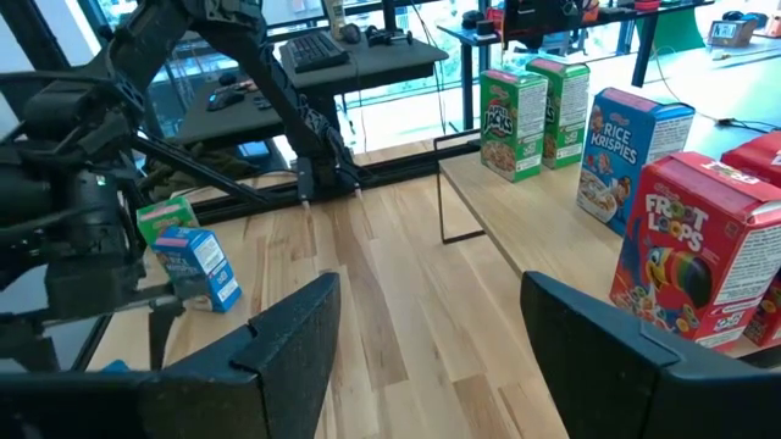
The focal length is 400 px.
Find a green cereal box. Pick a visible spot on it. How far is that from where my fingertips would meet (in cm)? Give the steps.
Where the fingertips would meet: pixel (437, 287), depth: about 10.9 cm
Green cereal box: pixel (514, 95), depth: about 43.3 cm
Ahead = object depth - fingertip depth = 43.3 - 10.9 = 32.4 cm
Right of the fingertips: about 11.6 cm
Down from the fingertips: about -15.5 cm
Straight-line distance = sqrt(ahead^2 + right^2 + down^2) = sqrt(32.4^2 + 11.6^2 + (-15.5)^2) = 37.7 cm
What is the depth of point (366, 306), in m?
0.55
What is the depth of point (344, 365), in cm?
47.6
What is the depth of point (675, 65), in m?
3.69
